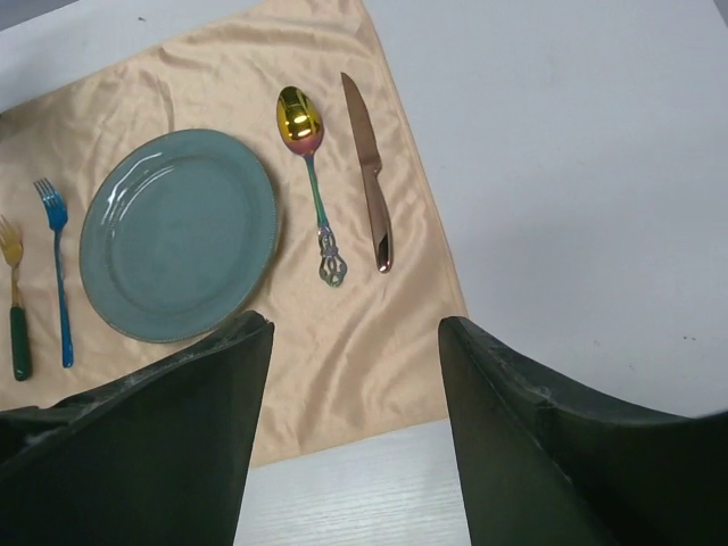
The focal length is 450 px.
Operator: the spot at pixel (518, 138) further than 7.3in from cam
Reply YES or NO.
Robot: YES
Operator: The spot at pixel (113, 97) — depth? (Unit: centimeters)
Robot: 52.6
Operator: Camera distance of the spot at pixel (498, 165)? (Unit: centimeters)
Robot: 40.4
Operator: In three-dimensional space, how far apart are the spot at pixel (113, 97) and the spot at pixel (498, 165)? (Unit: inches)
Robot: 17.7
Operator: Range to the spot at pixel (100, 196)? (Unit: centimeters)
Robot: 47.4
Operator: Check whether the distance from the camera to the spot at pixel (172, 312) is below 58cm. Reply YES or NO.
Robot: YES
